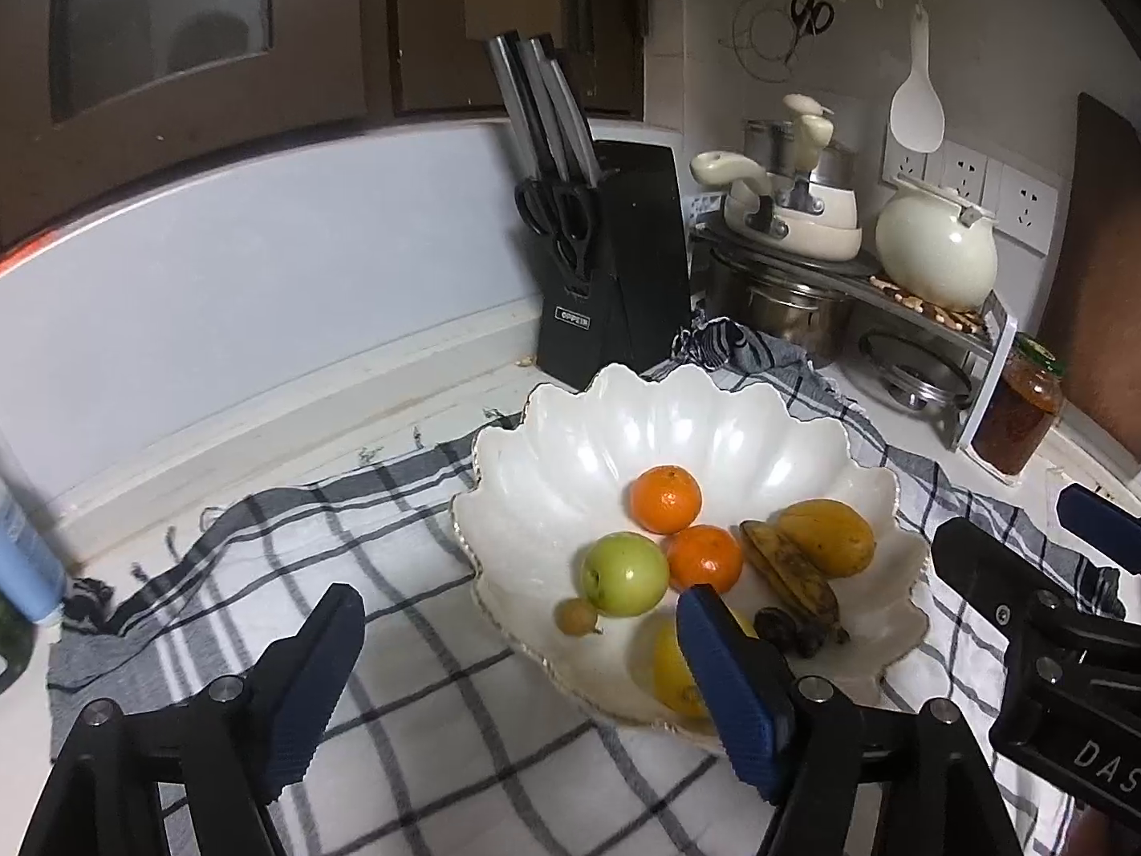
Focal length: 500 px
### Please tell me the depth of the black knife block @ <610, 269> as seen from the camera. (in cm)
40 cm.

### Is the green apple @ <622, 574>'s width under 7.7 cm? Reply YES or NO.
YES.

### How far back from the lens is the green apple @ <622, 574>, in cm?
25 cm.

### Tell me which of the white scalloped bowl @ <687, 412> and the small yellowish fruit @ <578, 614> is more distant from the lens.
The white scalloped bowl.

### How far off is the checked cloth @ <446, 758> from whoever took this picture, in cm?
22 cm.

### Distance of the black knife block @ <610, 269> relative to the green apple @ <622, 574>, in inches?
11 in.

